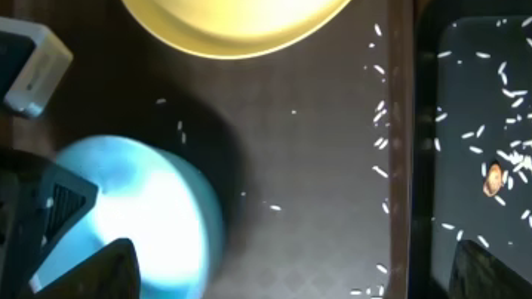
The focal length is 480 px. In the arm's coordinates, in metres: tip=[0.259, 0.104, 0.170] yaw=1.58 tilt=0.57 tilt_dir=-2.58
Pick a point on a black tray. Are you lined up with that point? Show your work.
Black tray: pixel (457, 86)
Spot straight below the gripper: (392, 184)
Error right in the image ≈ 0.034 m
Error up in the image ≈ 0.054 m
Image right, in the arm's axes = (cos(yaw), sin(yaw)) = (cos(1.58), sin(1.58)) = (-0.009, 1.000)
Image up, in the arm's axes = (-sin(yaw), cos(yaw)) = (-1.000, -0.009)
Move = error right * image right + error up * image up = 0.034 * (-0.009, 1.000) + 0.054 * (-1.000, -0.009) = (-0.054, 0.034) m
Goal = tip + move = (0.259, 0.104) + (-0.054, 0.034) = (0.205, 0.138) m
Length of the move = sqrt((-0.054)^2 + 0.034^2) = 0.064 m
Lined up (within 0.02 m)? 0.064 >= 0.02, so no
